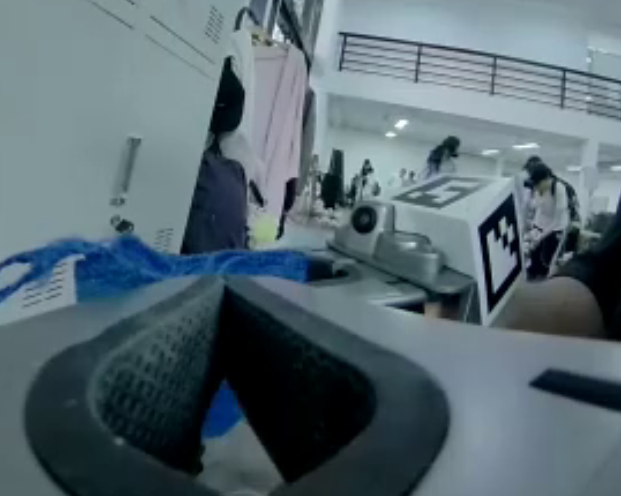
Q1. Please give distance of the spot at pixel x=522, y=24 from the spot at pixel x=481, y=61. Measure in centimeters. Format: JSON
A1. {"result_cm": 103.1}

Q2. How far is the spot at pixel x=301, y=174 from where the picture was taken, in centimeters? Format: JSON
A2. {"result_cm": 173.4}

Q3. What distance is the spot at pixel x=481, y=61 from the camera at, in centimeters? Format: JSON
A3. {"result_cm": 498.9}

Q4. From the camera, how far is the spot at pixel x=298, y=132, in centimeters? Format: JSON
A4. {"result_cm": 141.3}

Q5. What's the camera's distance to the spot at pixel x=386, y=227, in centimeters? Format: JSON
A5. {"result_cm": 21.4}

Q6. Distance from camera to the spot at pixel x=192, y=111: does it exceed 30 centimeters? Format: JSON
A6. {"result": true}

